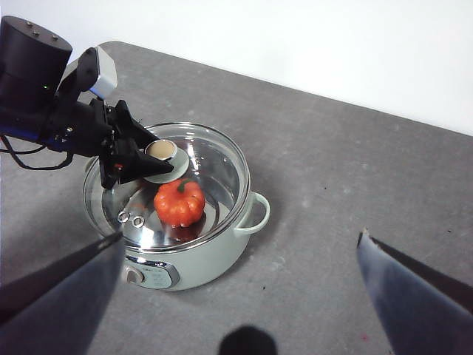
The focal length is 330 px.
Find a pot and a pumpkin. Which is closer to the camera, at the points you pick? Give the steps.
Pot: at (194, 256), depth: about 44.1 cm
Pumpkin: at (179, 202), depth: about 51.2 cm
Comparison: 44.1 < 51.2
Closer to the camera: pot
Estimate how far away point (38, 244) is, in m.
0.579
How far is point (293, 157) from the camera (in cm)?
72.0
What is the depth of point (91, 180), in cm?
50.4
